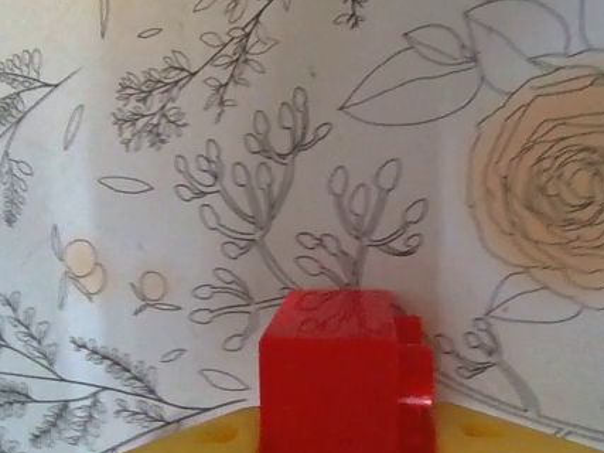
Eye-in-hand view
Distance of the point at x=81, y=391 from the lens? The depth is 13.5 centimeters.
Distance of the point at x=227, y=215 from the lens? The depth is 11.5 centimeters.
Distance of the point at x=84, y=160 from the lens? The depth is 12.7 centimeters.
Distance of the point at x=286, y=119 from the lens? The depth is 10.8 centimeters.
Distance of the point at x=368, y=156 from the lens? The depth is 10.3 centimeters.
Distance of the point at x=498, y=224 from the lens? The depth is 9.5 centimeters.
